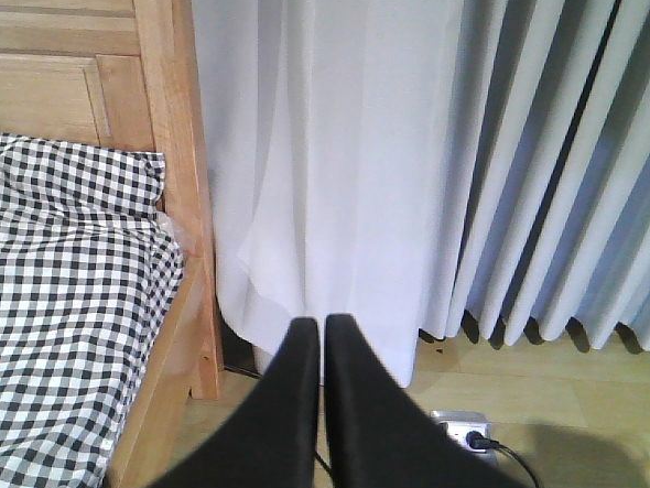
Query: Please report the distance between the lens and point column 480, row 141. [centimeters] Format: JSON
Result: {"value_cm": 106.2}
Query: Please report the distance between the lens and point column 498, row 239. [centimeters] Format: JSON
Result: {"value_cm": 121.7}
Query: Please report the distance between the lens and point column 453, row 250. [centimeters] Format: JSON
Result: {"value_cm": 118.0}
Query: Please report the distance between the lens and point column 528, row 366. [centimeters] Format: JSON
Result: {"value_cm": 134.1}
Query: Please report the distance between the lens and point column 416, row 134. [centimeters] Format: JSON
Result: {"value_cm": 91.1}
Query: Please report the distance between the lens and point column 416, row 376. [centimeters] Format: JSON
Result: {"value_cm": 130.0}
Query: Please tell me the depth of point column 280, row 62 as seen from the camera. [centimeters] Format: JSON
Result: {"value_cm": 87.2}
